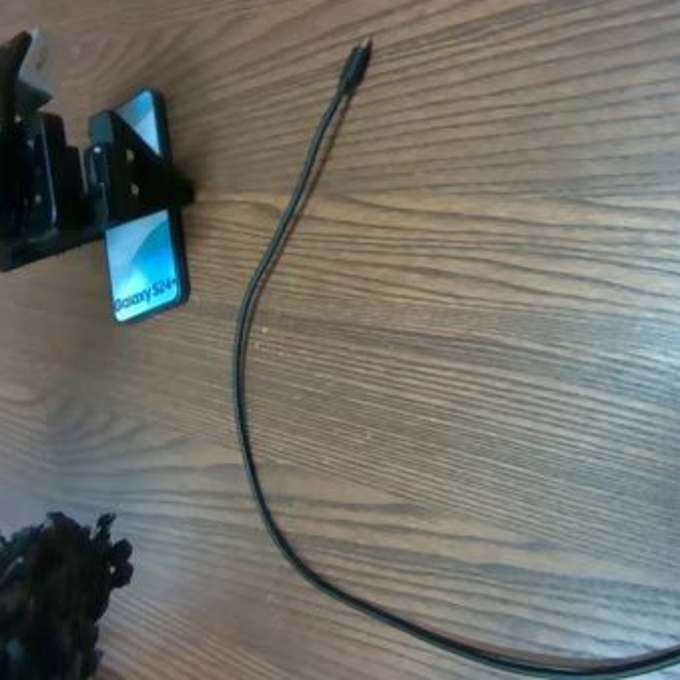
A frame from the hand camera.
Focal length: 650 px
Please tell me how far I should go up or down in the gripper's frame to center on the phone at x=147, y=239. Down 0.067 meters.
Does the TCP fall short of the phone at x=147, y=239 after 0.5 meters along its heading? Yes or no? No.
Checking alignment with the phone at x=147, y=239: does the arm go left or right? Left.
